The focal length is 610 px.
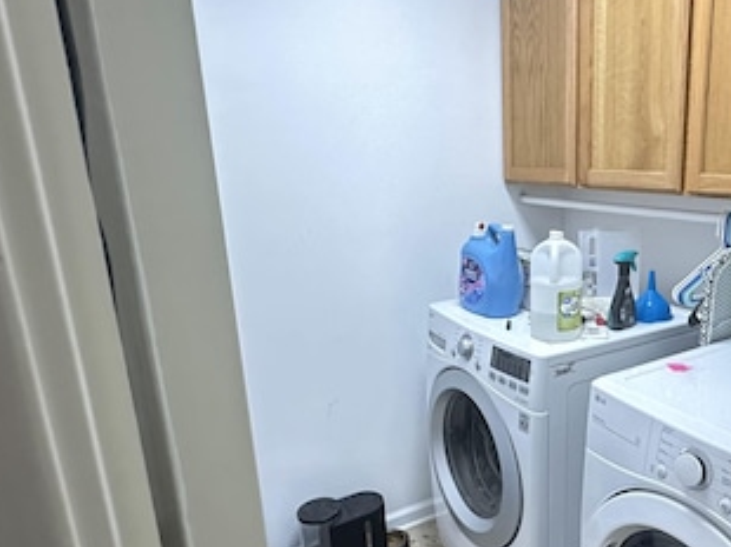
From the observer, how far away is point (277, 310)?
2095 mm

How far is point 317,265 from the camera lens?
2.11 meters

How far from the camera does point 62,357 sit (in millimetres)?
257

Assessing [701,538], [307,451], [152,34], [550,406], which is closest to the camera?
[152,34]

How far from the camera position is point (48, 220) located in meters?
0.26

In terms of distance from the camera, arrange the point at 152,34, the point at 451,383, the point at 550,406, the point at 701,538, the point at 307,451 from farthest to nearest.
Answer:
the point at 307,451 > the point at 451,383 > the point at 550,406 > the point at 701,538 > the point at 152,34

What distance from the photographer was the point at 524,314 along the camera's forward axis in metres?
1.79

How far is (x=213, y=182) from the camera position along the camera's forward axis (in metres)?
0.32

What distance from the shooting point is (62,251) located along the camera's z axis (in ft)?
0.89

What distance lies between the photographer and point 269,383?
212cm

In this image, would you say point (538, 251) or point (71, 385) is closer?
point (71, 385)

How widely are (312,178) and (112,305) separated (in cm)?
179

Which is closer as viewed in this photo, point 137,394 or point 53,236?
point 53,236

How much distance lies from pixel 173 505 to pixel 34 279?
147 millimetres

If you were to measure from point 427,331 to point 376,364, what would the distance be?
0.27 m

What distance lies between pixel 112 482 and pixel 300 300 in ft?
6.00

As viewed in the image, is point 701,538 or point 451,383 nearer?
point 701,538

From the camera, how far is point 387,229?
2161 mm

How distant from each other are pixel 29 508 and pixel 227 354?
4.6 inches

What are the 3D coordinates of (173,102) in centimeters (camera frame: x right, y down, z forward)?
(-8, -8, 32)

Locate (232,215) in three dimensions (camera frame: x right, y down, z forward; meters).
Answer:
(-0.37, -0.17, 1.99)

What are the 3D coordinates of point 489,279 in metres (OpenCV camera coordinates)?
(0.39, 0.02, 1.81)

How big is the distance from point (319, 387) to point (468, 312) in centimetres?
62
